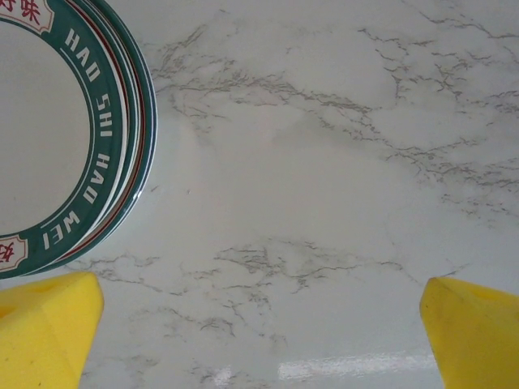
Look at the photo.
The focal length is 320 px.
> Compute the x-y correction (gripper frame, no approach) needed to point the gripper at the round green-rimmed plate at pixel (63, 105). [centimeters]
Move the gripper 12.6 centimeters left and 2.3 centimeters up.
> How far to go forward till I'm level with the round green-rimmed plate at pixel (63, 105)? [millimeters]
The round green-rimmed plate at pixel (63, 105): 130 millimeters.
